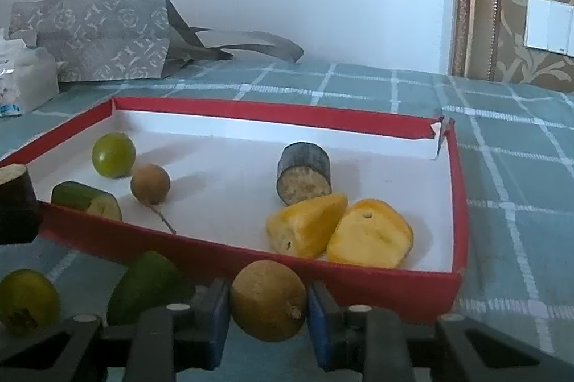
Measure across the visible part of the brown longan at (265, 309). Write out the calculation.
Physical size ≈ 2.5 cm
Opposite edges: (258, 339), (277, 262)
Size in pixels = √((277 - 258)² + (339 - 262)²) = 79 px
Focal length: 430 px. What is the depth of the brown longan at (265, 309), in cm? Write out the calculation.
Distance from the camera = focal length · physical size / size in pixels = 430 · 2.5 / 79 = 13.6 cm
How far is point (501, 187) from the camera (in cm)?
30.1
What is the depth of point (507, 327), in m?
0.180
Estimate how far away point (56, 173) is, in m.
0.330
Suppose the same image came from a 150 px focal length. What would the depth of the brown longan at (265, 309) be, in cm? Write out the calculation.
Distance from the camera = focal length · physical size / size in pixels = 150 · 2.5 / 79 = 4.7 cm
